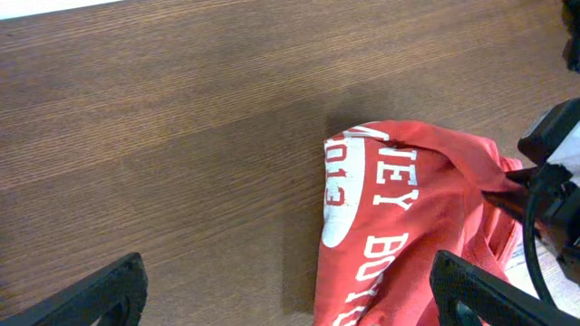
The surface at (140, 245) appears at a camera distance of twenty-six centimetres.
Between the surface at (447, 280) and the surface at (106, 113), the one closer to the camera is the surface at (447, 280).
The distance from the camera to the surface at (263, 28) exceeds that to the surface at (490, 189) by five centimetres.
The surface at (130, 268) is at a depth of nine centimetres.
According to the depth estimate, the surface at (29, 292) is twenty-four centimetres from the camera.
